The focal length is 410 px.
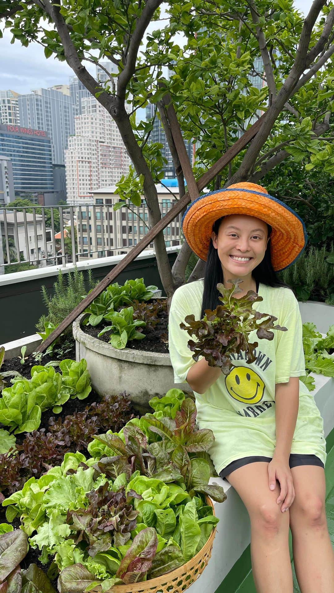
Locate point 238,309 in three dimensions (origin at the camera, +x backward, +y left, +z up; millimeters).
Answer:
(-1134, -199, -36)

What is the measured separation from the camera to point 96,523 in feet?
3.74

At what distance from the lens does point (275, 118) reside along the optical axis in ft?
7.38

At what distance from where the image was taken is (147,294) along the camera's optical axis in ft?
10.2

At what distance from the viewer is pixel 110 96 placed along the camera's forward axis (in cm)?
227

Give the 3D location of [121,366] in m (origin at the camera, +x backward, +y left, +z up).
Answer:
(-2.27, 0.25, -0.39)

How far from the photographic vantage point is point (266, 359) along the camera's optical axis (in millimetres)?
1590

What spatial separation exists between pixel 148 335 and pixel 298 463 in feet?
4.37

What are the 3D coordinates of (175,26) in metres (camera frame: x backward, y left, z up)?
(-2.09, -0.04, 1.37)

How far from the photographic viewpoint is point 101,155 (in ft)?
77.4

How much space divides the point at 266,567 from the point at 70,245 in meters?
4.39

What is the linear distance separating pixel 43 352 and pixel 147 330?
0.77 metres

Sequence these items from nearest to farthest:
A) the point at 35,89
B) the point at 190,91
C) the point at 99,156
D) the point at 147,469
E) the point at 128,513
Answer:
1. the point at 128,513
2. the point at 147,469
3. the point at 190,91
4. the point at 99,156
5. the point at 35,89

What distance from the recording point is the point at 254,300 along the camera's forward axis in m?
1.13

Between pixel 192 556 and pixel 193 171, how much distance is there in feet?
8.69

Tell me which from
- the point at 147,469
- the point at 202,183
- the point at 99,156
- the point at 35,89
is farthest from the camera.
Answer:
the point at 35,89

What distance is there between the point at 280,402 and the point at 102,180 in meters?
27.2

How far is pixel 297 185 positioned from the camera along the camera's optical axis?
4652 mm

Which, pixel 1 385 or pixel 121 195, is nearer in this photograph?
pixel 1 385

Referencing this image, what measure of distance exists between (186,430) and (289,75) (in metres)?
1.77

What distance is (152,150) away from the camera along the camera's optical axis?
9.30ft

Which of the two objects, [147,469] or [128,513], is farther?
[147,469]

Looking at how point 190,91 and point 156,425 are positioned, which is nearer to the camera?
point 156,425
